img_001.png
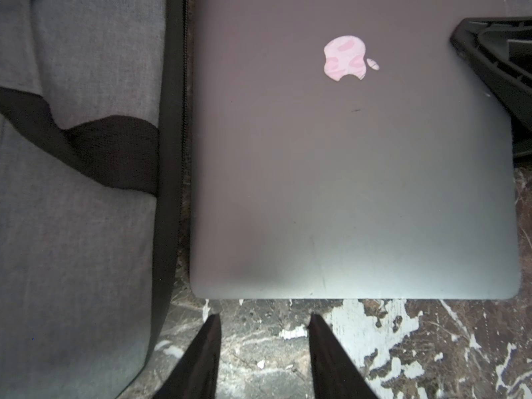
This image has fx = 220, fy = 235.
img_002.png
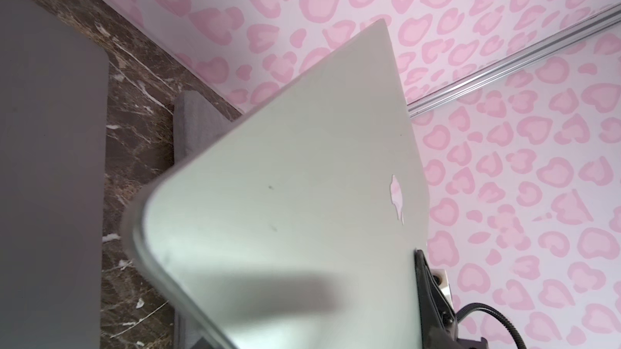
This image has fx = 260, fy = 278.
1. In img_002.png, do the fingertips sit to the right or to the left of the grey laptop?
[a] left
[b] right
[b] right
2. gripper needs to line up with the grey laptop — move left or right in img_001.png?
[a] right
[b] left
[a] right
